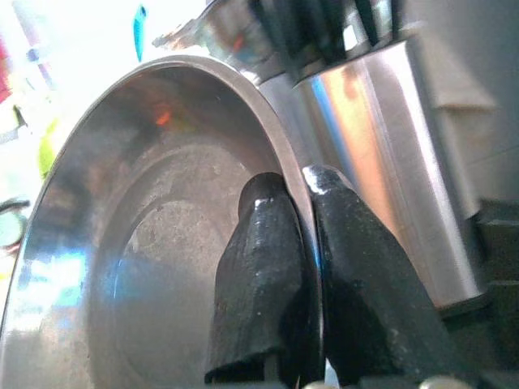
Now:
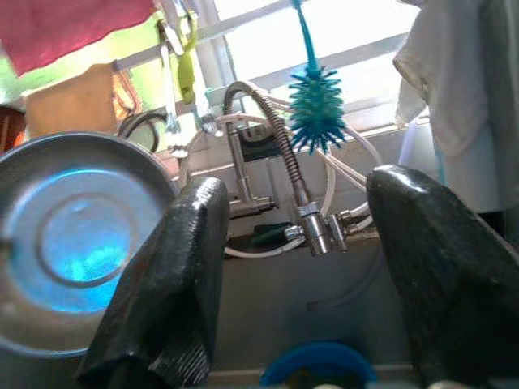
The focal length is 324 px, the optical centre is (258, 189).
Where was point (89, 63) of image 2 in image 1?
out of view
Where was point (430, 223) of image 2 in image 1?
on the gripper
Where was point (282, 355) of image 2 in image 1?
out of view
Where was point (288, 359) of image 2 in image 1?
out of view
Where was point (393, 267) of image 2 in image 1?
on the gripper
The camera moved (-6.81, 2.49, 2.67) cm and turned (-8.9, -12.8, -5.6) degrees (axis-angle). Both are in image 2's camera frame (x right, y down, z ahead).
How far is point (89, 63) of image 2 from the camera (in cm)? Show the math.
Match in image 1: out of view, so can't triangulate
Depth by eye ≈ 60.4 cm
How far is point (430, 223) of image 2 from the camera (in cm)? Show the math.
Match in image 1: it moves with the camera, so can't triangulate
Depth by eye ≈ 6.5 cm
